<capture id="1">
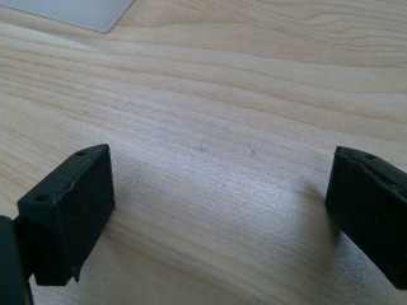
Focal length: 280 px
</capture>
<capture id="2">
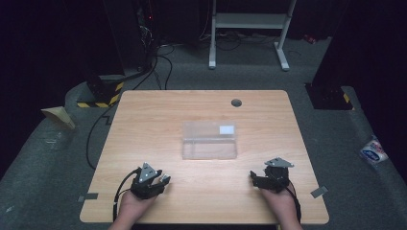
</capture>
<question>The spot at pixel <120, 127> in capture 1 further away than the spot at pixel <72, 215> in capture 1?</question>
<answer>Yes</answer>
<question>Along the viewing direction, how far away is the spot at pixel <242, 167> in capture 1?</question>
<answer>That's 109mm.</answer>
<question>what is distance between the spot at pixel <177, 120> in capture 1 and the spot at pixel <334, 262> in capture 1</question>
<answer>Close to 79mm.</answer>
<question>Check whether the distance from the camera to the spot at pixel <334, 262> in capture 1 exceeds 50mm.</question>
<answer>Yes</answer>
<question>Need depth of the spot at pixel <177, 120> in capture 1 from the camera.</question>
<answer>Roughly 118mm.</answer>
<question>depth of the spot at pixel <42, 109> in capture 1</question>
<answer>It's 119mm away.</answer>
